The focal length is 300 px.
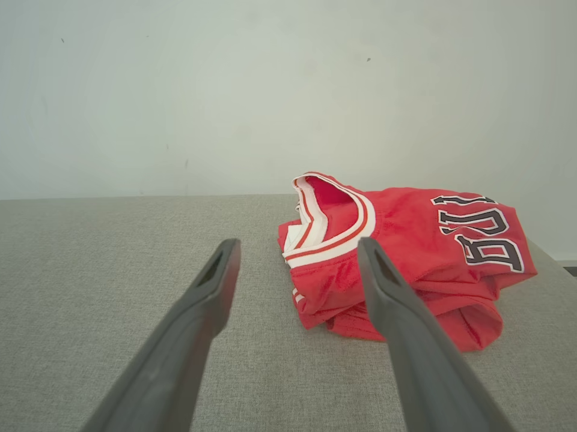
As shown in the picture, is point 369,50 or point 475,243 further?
point 369,50

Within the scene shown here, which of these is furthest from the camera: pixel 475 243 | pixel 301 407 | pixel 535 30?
pixel 535 30

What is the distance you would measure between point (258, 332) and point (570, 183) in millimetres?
806

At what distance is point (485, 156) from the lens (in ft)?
2.006

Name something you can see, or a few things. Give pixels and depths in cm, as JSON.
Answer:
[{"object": "garment", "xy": [434, 252], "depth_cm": 23.2}]

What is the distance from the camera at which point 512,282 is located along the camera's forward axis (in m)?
0.229

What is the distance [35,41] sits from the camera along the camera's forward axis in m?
0.538

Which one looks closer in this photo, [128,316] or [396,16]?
[128,316]

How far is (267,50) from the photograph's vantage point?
1.751 ft

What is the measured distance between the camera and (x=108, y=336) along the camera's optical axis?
25.2cm

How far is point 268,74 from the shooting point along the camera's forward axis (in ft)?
1.810

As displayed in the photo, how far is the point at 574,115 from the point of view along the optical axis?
1.851 feet

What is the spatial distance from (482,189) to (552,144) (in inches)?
6.70

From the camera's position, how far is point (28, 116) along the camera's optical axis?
60.3 centimetres

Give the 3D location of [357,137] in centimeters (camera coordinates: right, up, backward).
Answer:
(14.1, 16.1, -60.0)

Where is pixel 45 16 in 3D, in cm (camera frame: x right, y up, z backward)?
(-42.4, 35.0, -51.9)

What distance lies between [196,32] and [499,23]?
21.28 inches

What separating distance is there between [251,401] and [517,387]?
19.4 centimetres
